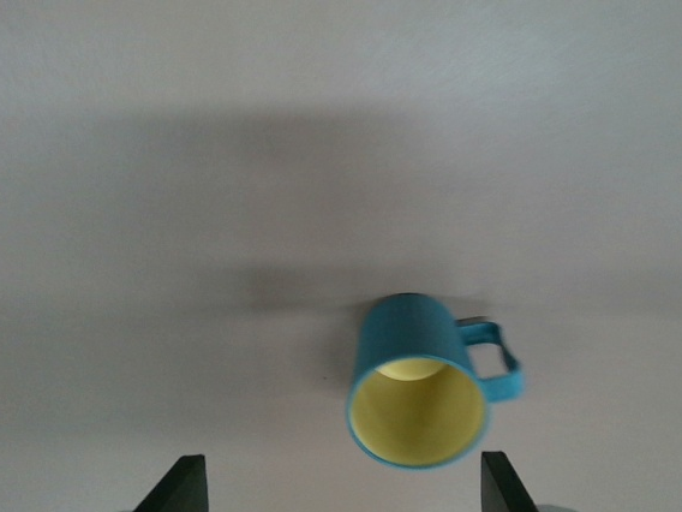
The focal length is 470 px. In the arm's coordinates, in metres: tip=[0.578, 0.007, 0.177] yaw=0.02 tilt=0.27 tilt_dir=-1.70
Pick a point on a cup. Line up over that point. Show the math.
Cup: at (418, 399)
Going straight down, the gripper lands at: (367, 278)
Error right in the picture ≈ 0.037 m
Error up in the picture ≈ -0.083 m
Picture right, in the arm's axes = (cos(yaw), sin(yaw)) = (cos(0.02), sin(0.02)) = (1.000, 0.020)
Picture up, in the arm's axes = (-sin(yaw), cos(yaw)) = (-0.020, 1.000)
Move = error right × picture right + error up × picture up = 0.037 × (1.000, 0.020) + (-0.083) × (-0.020, 1.000) = (0.039, -0.082) m
New position = tip + move = (0.578, 0.007) + (0.039, -0.082) = (0.617, -0.075) m
Distance to move = √(0.039² + (-0.082)²) = 0.091 m
Lined up to begin with (within 0.02 m)? 0.091 ≥ 0.02, so no
